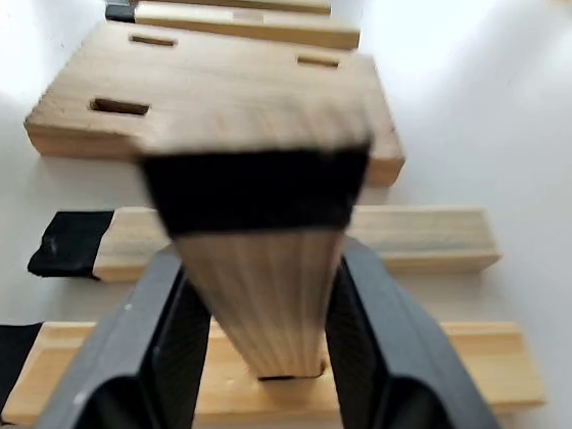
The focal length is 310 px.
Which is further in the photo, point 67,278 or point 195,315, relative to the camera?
point 67,278

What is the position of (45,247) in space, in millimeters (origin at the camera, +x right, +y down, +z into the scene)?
(-113, 16, 141)

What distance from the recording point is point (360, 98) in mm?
235

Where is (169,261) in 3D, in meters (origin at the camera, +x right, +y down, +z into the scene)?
(-0.027, 0.011, 0.071)

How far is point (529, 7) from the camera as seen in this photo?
0.461 metres

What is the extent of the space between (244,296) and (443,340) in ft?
0.127

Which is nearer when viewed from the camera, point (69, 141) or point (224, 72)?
point (69, 141)

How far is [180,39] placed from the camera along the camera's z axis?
0.250 meters

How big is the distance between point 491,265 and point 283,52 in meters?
0.217

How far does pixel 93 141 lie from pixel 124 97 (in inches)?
1.45

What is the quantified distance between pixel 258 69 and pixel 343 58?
0.252 ft

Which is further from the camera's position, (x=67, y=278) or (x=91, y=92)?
(x=91, y=92)

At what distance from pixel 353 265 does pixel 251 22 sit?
0.949ft

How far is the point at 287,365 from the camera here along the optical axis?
0.315ft

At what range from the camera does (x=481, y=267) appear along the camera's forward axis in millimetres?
180

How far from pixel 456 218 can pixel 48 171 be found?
0.245 meters

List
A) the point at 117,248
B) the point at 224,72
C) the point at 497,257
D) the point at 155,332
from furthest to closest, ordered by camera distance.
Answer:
the point at 224,72, the point at 497,257, the point at 117,248, the point at 155,332

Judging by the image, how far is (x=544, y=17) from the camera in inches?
17.50

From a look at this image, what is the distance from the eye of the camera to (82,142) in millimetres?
185

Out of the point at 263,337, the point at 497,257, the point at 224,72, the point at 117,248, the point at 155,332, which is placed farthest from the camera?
the point at 224,72

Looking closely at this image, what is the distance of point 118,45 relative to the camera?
0.765ft

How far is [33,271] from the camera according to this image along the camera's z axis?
0.444 feet

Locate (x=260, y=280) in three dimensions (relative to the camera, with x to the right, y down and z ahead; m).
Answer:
(-0.005, 0.013, 0.061)
